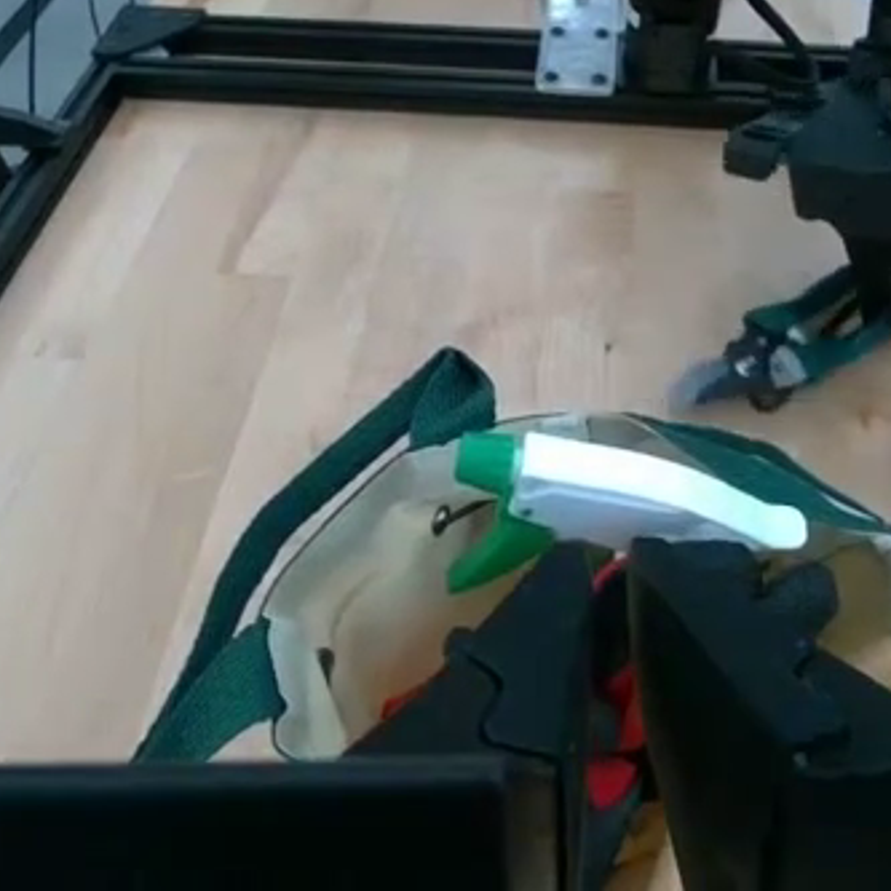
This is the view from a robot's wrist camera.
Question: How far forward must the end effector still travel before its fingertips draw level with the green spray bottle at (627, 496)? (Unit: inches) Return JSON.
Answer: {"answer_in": 3.9}

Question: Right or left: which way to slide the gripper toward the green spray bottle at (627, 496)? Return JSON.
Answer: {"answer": "right"}

